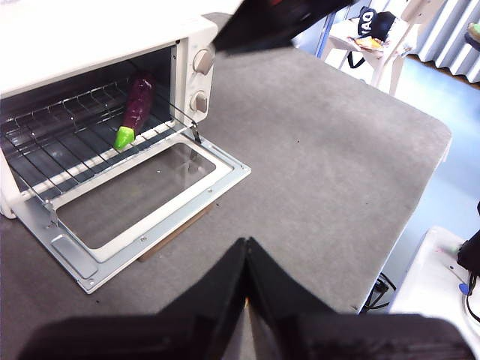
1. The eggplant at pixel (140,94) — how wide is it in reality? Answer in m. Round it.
0.04
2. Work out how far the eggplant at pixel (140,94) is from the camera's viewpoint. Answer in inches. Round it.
20
